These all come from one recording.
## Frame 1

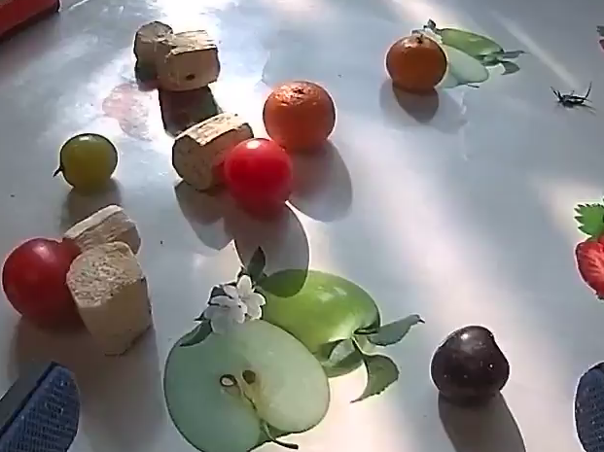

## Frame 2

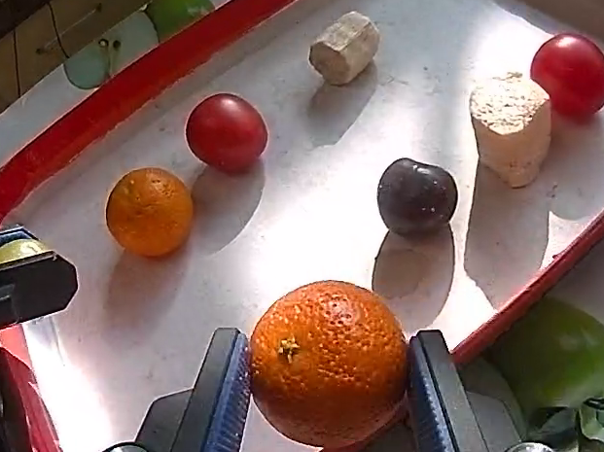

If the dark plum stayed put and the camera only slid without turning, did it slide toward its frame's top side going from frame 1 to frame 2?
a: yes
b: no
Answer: b: no
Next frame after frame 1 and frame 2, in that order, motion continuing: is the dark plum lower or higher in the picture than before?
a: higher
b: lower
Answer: a: higher
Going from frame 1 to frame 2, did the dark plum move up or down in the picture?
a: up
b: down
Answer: a: up
